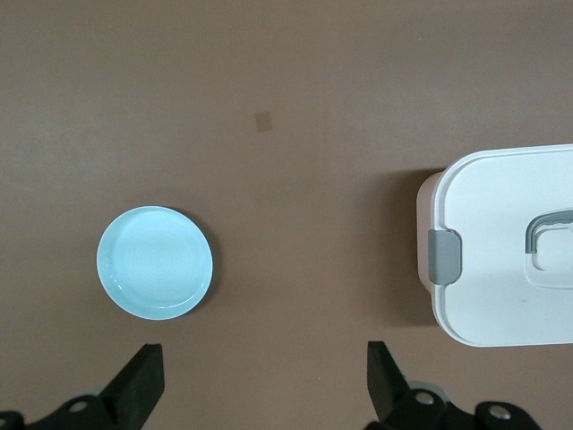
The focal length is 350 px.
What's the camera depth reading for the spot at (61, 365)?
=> 0.595 metres
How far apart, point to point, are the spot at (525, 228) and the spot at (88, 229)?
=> 0.622 metres
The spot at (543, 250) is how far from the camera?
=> 0.393 metres
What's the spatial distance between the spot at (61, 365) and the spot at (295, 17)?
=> 0.689 metres
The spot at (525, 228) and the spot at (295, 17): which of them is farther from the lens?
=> the spot at (295, 17)
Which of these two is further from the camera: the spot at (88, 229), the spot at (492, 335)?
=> the spot at (88, 229)
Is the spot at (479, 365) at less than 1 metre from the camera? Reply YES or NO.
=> YES
